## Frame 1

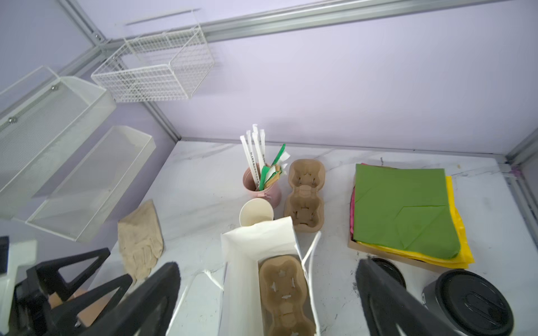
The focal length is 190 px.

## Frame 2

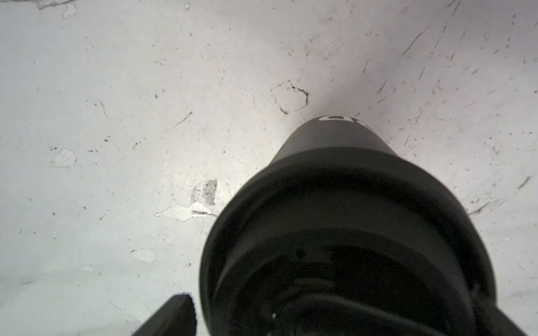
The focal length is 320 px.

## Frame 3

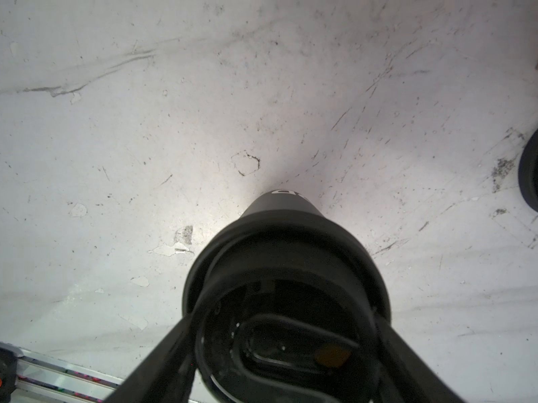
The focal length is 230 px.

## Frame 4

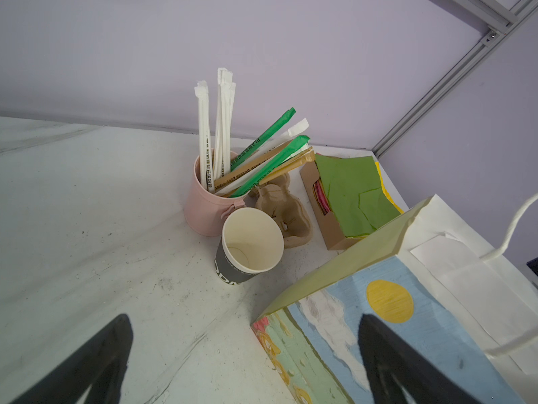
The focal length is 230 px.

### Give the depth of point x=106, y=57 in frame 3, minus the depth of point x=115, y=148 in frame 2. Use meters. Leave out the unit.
-0.060

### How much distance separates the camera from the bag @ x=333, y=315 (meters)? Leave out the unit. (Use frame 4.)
0.211

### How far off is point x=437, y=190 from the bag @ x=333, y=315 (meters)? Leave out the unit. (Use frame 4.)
0.686

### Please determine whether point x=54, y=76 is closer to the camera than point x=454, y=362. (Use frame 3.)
Yes

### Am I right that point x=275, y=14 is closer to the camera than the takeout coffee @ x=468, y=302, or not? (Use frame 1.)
No

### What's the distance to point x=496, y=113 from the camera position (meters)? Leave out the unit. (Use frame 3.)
0.170

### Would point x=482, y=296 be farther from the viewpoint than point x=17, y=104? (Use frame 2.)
No

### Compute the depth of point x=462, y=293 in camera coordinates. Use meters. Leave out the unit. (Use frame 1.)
0.302

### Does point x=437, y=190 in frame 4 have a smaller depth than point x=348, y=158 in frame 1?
No

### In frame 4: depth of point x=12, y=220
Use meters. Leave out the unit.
0.284

